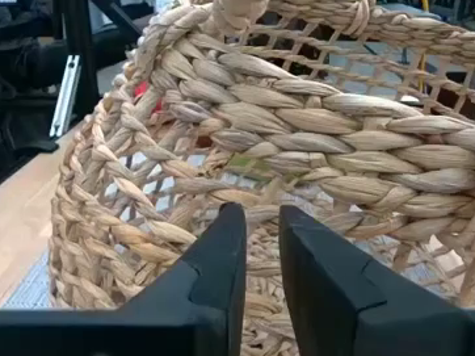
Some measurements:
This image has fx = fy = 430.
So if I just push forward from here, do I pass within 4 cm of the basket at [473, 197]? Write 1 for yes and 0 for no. 0
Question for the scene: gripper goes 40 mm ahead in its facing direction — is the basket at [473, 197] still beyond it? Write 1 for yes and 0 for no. 0
